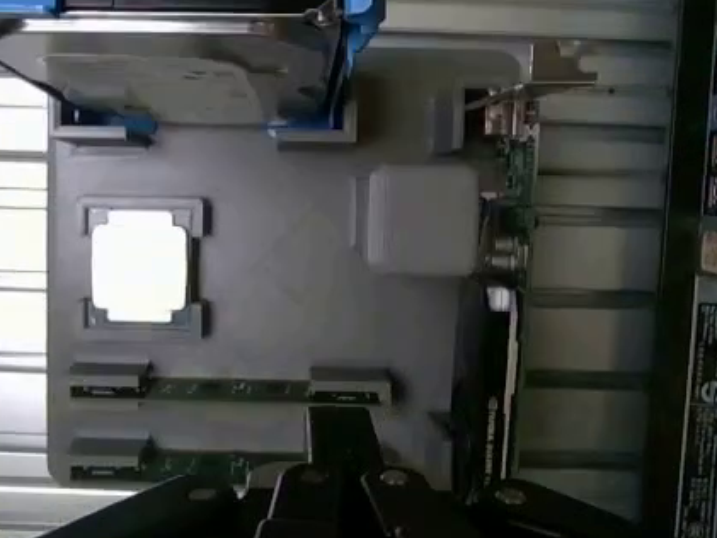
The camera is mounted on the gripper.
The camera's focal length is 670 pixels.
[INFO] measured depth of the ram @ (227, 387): 31.0 cm
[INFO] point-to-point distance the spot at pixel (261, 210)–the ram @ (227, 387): 8.4 cm
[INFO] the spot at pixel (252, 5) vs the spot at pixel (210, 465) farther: the spot at pixel (210, 465)
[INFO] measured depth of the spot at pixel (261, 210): 30.6 cm
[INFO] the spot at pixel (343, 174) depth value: 30.8 cm
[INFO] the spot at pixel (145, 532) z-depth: 9.0 cm
